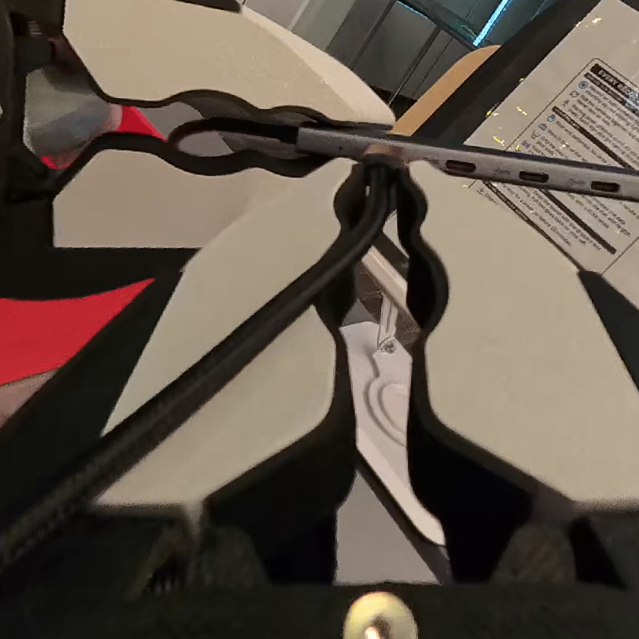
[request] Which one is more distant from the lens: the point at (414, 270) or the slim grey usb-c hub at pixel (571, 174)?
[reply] the slim grey usb-c hub at pixel (571, 174)
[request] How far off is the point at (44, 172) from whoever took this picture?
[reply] 0.160 m
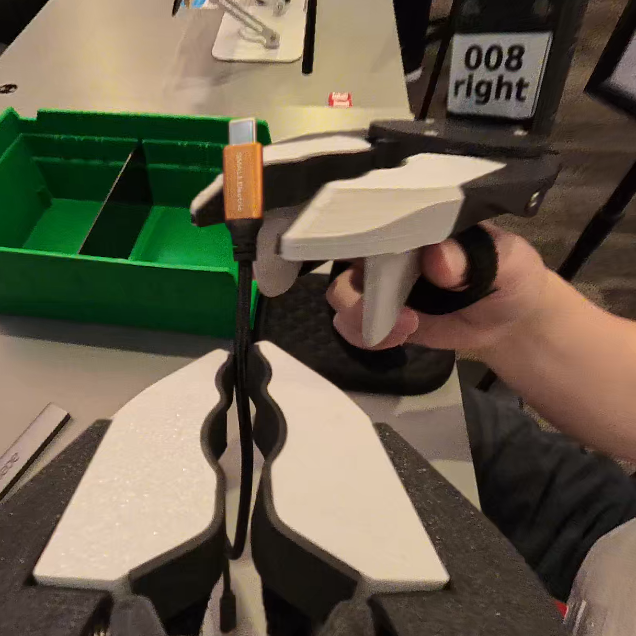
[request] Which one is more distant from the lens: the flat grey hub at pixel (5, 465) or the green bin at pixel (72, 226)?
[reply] the green bin
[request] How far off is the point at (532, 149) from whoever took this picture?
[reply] 0.181 m
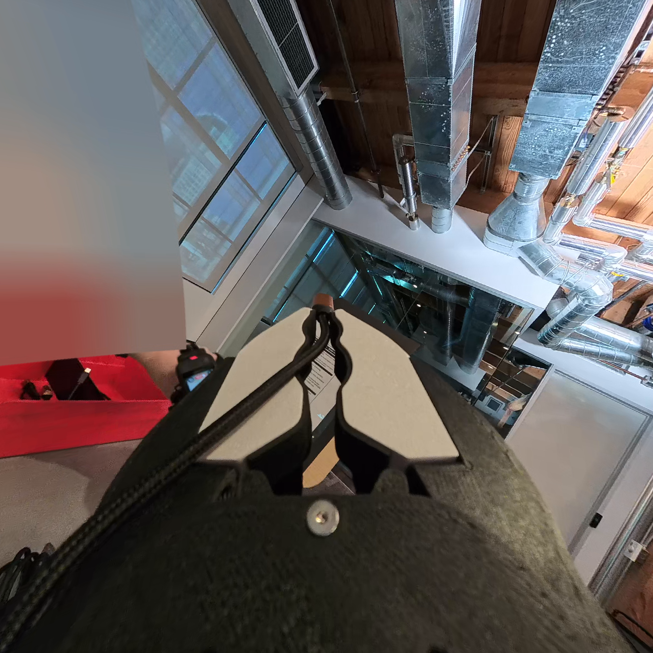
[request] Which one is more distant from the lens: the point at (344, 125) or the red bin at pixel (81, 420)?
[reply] the point at (344, 125)
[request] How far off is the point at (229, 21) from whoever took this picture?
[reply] 2.399 m
